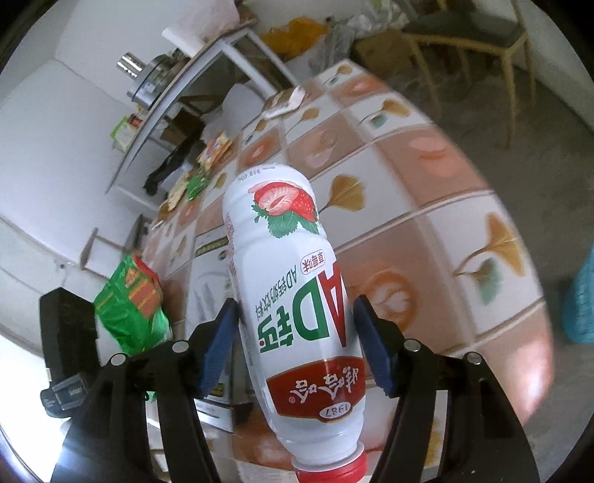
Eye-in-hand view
How far back from the lens is the point at (371, 399)?
About 109 millimetres

white strawberry-milk bottle visible?
Yes

Distance from the point at (428, 310) to the metal pot located at (148, 81)?
About 1234 millimetres

